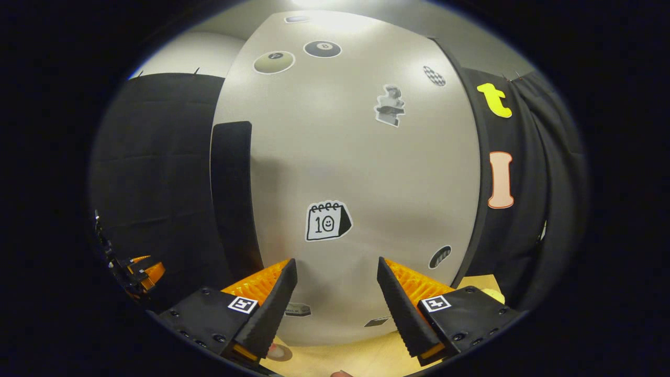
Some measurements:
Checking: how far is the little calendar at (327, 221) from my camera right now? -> 15.9 cm
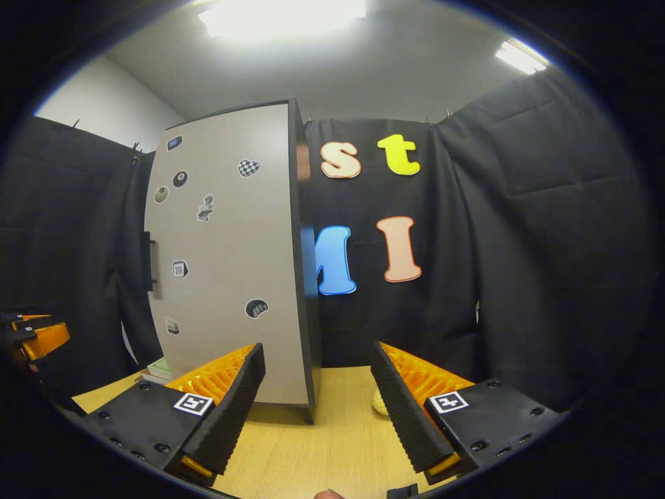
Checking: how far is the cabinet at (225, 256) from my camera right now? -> 41.2 cm
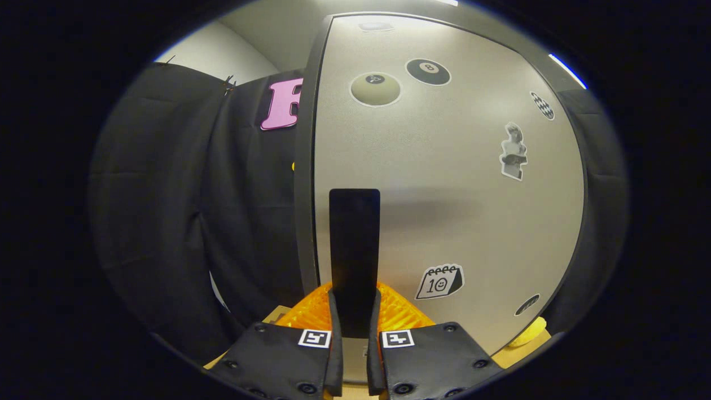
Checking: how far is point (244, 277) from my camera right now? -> 68.7 cm
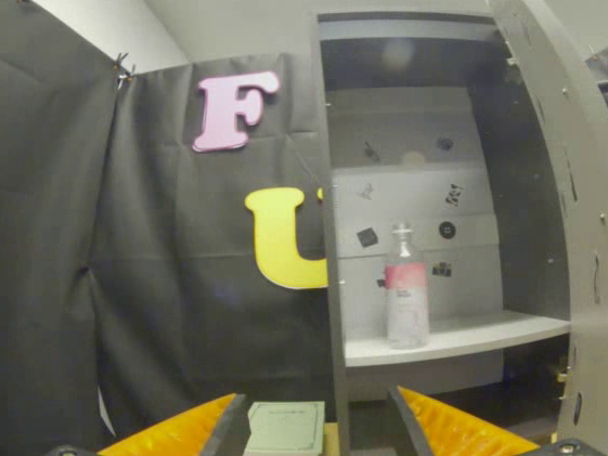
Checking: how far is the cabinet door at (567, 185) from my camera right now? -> 41.9 cm
